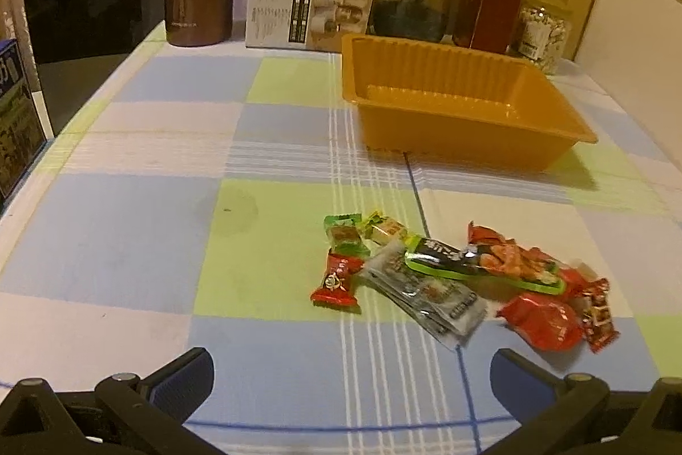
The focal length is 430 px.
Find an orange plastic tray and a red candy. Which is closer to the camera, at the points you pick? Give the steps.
Orange plastic tray: at (499, 128), depth ≈ 39.0 cm
Red candy: at (334, 292), depth ≈ 28.6 cm
Depths: 28.6 < 39.0
Closer to the camera: red candy
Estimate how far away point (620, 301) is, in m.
0.322
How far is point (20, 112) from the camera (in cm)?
68.3
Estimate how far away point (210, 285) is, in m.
0.287
